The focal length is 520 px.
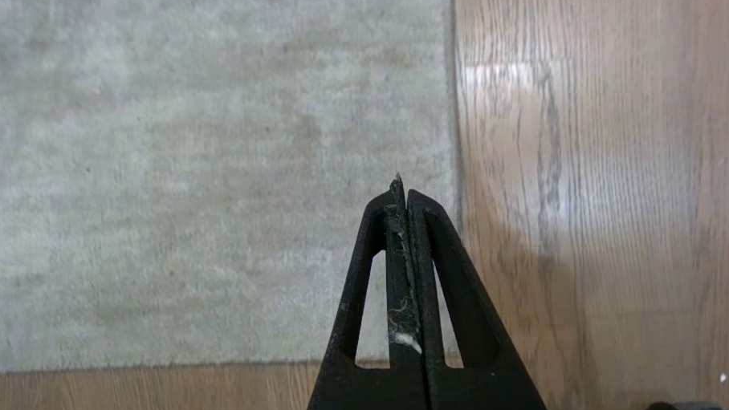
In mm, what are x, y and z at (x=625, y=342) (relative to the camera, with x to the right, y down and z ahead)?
(307, 163, 603)

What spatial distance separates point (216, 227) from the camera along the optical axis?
0.610 m

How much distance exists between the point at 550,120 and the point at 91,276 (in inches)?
22.73

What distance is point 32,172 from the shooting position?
2.025ft

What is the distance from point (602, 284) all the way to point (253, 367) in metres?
0.427

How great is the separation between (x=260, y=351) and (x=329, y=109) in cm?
29.8

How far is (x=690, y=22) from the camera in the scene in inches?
24.09

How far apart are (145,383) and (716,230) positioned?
70.6 centimetres

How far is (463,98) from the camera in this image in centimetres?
61.6

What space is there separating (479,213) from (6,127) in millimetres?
578

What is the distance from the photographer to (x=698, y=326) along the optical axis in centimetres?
60.1

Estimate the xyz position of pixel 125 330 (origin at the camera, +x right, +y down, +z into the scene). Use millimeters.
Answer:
(-291, 153, 610)

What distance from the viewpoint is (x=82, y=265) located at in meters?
0.613

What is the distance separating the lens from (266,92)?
61.3 centimetres

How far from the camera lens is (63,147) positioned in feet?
2.023

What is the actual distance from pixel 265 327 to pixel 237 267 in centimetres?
7.9

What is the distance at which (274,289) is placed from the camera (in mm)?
604

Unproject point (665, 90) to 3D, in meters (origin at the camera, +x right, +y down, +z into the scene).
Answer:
(0.349, -0.132, 0.610)
